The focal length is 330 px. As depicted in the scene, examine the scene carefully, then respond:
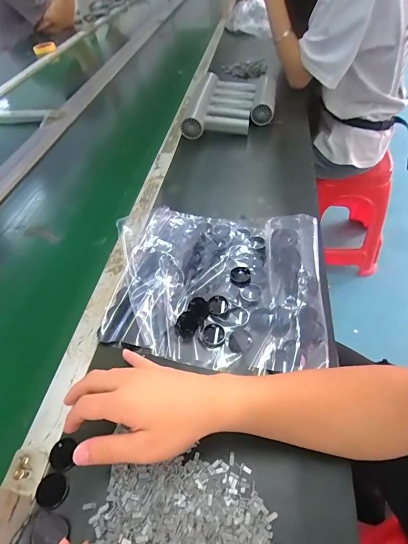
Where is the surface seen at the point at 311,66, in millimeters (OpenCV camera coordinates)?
(277, -530, 845)

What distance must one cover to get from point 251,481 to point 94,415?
16.7cm

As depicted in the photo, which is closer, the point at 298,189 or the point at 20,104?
the point at 298,189

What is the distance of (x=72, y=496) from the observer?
0.325m

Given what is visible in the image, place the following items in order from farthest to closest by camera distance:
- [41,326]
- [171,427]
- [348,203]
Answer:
[348,203]
[41,326]
[171,427]

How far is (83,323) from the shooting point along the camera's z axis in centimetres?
46.2

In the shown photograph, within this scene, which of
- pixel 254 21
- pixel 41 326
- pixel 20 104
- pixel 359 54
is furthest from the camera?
pixel 20 104

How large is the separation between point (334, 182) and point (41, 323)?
0.956m

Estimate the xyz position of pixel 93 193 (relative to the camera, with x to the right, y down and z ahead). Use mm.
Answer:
(-233, -166, 692)

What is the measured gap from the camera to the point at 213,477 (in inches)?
12.94

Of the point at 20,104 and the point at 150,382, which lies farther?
the point at 20,104

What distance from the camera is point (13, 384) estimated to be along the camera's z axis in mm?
524

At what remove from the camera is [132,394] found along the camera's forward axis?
0.303 m

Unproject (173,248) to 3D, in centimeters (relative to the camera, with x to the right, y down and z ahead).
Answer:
(-5.0, -3.8, 53.8)

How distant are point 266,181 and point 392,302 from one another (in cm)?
88.7

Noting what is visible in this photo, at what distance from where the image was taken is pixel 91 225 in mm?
603

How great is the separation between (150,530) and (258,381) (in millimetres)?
167

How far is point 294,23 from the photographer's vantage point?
86.7cm

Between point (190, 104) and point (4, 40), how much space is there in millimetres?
1684

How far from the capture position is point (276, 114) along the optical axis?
790mm

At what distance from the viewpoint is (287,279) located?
479 millimetres

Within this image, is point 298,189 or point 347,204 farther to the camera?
point 347,204

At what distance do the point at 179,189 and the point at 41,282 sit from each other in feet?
1.063
